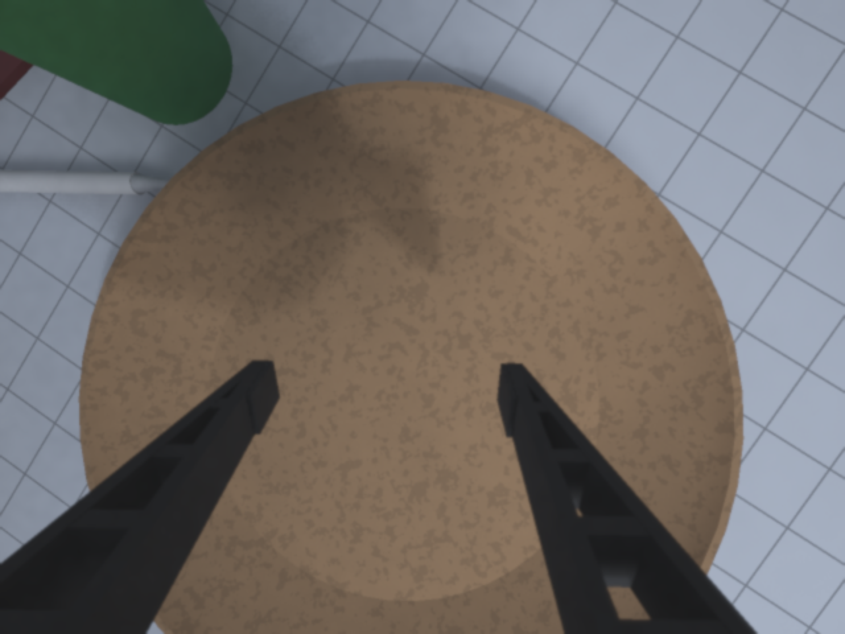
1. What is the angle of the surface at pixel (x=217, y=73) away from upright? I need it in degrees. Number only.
7
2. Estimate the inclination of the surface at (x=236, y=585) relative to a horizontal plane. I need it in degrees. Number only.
24
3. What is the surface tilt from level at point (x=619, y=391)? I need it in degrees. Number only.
22
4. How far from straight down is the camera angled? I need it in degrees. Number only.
5
